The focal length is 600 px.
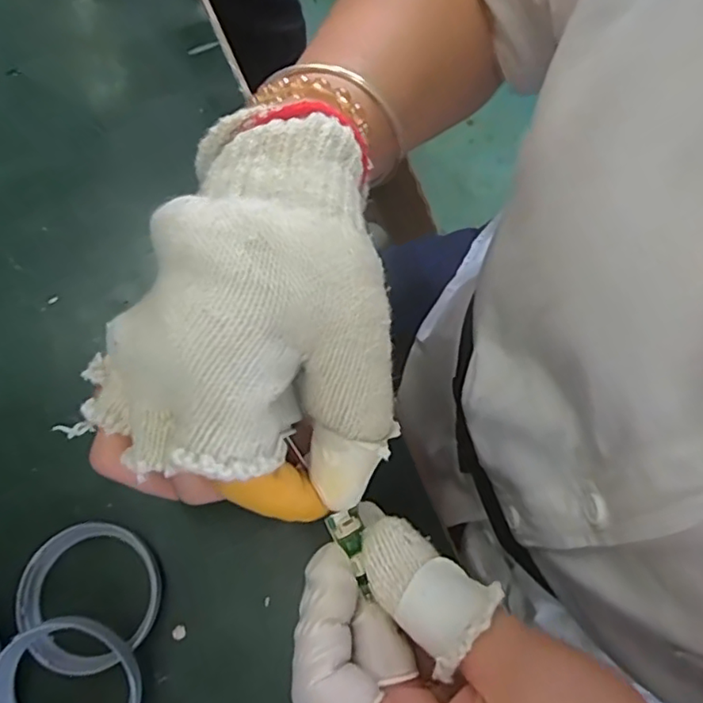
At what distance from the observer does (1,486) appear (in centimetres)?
28.2

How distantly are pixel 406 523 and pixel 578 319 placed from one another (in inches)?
3.54

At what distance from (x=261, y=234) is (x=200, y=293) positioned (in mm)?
26

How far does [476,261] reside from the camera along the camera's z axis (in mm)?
439

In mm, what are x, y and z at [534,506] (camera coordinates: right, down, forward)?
(80, 68, 261)

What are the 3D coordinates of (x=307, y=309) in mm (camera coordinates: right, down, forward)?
(-14, -13, 183)

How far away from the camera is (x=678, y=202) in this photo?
158 mm

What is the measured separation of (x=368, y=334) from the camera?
0.191 m

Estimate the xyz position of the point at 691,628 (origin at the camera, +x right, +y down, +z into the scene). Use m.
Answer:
(0.109, 0.089, 0.190)

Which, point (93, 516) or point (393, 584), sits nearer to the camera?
point (393, 584)

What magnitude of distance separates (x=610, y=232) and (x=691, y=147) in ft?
0.101

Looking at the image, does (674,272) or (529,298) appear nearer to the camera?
(674,272)

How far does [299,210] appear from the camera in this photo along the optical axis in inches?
7.54

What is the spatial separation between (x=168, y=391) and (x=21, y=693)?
6.90 inches

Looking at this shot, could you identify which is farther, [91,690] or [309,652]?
[91,690]

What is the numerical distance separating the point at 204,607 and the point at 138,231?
0.629 ft

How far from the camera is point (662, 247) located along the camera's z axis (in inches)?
6.41

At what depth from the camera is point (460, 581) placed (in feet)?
0.640

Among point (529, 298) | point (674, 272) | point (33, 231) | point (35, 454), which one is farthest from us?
point (33, 231)

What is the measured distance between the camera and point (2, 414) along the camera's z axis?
293 mm

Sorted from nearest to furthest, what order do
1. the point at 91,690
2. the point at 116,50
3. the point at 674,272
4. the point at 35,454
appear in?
the point at 674,272
the point at 91,690
the point at 35,454
the point at 116,50

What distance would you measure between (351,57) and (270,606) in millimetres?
235

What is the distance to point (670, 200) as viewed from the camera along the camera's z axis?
16.0cm
